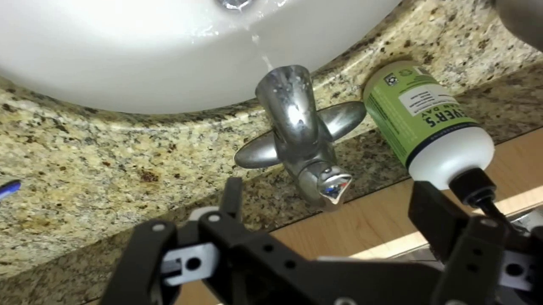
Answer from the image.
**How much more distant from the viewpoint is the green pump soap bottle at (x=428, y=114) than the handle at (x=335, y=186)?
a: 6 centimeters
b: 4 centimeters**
b

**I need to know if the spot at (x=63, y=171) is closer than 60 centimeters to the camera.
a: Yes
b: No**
a

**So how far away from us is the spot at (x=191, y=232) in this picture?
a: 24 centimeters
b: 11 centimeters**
b

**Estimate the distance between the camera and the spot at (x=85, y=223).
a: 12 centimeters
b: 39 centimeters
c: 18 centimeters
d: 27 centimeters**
b

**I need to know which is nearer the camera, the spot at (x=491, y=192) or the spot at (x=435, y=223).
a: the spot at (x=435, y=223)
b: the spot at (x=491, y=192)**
a

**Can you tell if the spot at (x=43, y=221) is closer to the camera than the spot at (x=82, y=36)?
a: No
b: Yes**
a

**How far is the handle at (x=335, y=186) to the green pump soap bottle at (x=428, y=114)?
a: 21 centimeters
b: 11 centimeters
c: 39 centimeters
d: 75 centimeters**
b

